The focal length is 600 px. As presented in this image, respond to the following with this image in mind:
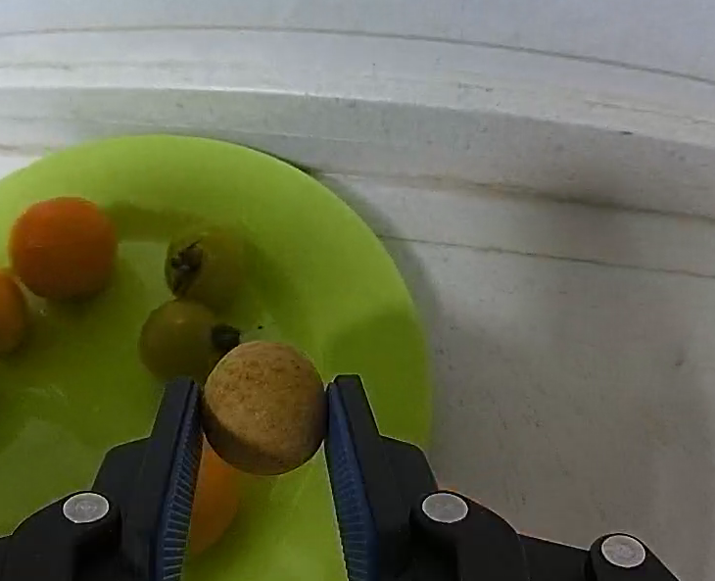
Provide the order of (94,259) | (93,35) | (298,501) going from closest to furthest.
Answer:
(298,501) < (94,259) < (93,35)

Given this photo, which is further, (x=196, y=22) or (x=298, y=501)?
(x=196, y=22)

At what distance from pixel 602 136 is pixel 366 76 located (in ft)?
0.31

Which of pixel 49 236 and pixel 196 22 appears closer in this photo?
pixel 49 236

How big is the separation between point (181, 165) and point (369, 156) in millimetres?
77

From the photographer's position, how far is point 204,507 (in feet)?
0.51

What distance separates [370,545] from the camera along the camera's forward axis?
0.259ft

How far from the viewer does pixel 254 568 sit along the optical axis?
16.5 centimetres

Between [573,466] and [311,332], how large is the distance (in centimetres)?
10.3

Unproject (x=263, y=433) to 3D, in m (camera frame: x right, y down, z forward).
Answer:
(-0.017, 0.027, 0.111)

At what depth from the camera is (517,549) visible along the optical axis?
7.6 cm

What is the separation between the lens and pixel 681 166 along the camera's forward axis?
221 mm

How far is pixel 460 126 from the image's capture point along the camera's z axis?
22.4 centimetres

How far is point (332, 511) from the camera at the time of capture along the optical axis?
17.1 centimetres

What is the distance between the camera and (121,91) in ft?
0.75

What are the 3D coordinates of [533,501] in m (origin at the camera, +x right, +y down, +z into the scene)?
(0.060, 0.070, 0.188)

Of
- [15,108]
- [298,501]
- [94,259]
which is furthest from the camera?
[15,108]

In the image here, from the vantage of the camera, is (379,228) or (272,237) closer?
(272,237)

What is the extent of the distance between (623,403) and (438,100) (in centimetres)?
13.1

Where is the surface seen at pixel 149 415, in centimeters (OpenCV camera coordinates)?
(-7.0, 4.4, 19.5)

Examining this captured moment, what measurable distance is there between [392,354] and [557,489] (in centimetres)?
7.4

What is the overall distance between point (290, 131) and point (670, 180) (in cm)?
16.2

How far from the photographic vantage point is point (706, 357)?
0.696 ft
